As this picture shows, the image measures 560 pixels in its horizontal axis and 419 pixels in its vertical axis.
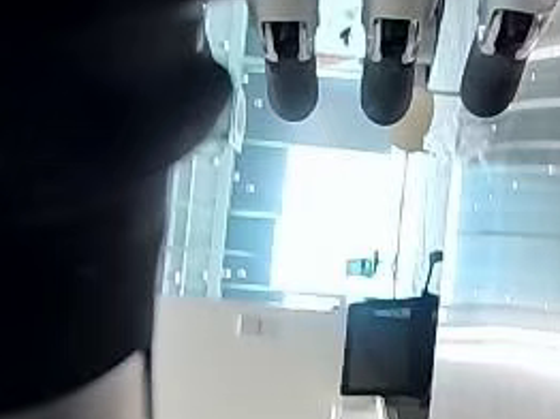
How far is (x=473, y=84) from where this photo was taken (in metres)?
0.176

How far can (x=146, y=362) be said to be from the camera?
0.236ft

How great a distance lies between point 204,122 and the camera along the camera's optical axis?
6.3cm

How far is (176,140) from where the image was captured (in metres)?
0.061

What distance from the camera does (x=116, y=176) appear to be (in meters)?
0.057

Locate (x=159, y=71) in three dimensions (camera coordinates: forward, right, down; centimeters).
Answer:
(5.7, -1.0, -1.2)

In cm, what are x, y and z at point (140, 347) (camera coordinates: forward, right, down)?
(6.9, -1.5, 1.5)

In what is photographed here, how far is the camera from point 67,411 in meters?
0.063

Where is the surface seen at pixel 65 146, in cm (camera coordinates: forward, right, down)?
(5.3, -1.7, -0.5)

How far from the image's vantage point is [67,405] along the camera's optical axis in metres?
0.063

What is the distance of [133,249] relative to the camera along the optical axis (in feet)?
0.204

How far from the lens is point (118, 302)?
0.207 feet
